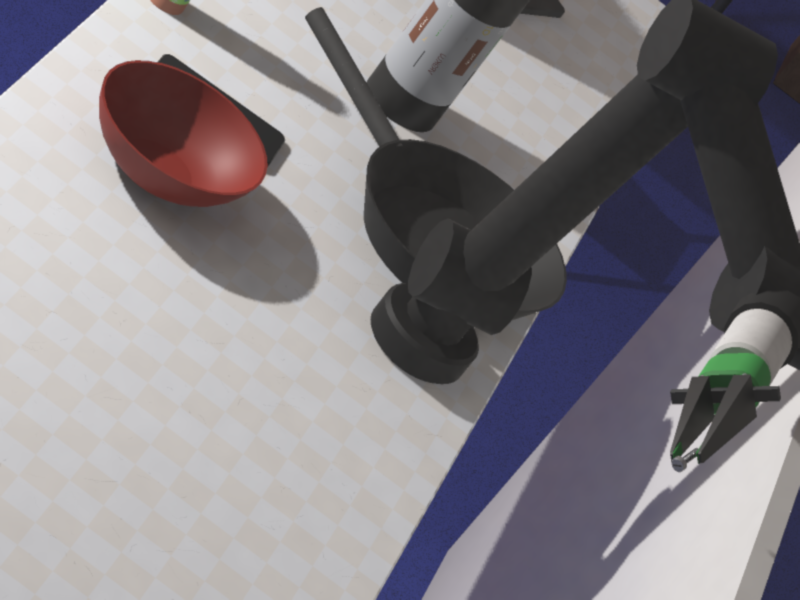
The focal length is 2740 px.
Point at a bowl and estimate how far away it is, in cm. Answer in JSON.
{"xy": [178, 135], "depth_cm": 265.2}
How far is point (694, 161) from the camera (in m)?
5.303
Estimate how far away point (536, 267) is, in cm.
282.9
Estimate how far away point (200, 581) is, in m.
2.229
